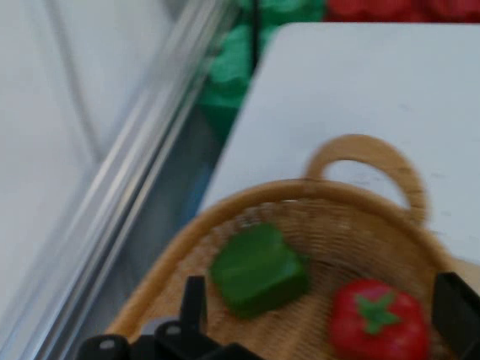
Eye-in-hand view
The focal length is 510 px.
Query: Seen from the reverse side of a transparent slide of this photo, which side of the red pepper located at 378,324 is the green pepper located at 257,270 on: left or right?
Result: right
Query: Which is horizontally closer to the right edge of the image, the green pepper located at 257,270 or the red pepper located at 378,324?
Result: the red pepper
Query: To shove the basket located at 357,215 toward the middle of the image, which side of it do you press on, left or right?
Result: right
